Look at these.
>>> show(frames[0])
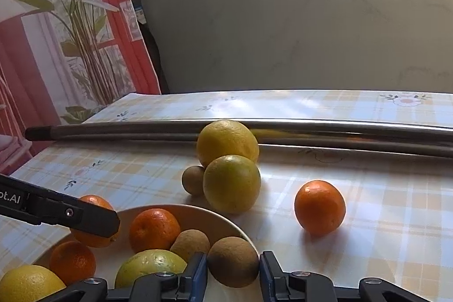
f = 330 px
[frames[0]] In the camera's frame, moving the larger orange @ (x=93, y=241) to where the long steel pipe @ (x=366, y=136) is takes 0.22 meters to the right, 0.08 meters up and 0.08 meters forward.
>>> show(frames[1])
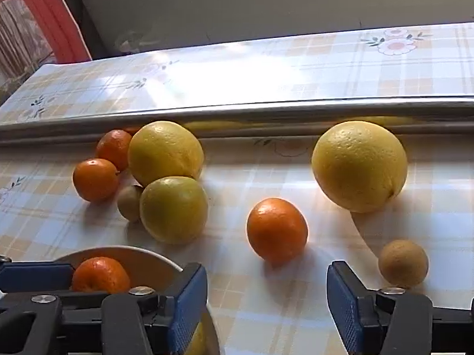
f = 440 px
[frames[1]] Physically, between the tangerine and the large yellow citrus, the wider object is the large yellow citrus.
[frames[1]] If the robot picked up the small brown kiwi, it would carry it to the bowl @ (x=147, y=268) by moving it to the left in the frame.
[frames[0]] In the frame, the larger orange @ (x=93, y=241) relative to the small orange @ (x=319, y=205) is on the left.
